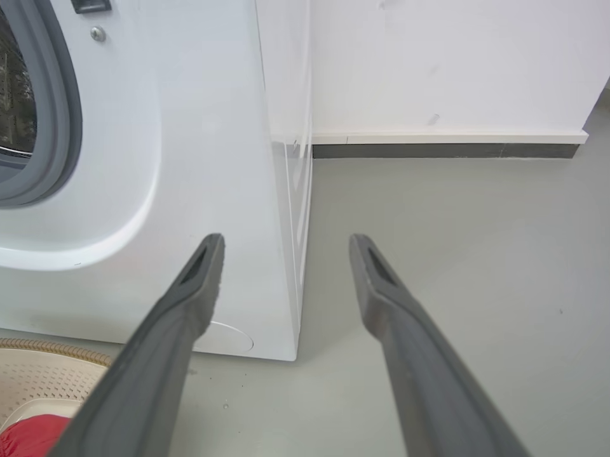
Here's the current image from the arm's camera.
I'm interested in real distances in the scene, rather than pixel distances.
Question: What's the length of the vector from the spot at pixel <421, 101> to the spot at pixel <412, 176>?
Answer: 0.182 meters

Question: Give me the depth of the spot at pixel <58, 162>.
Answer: 0.252 meters

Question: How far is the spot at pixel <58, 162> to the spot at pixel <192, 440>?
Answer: 0.394 meters

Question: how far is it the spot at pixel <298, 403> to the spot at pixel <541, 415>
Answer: 0.328 meters

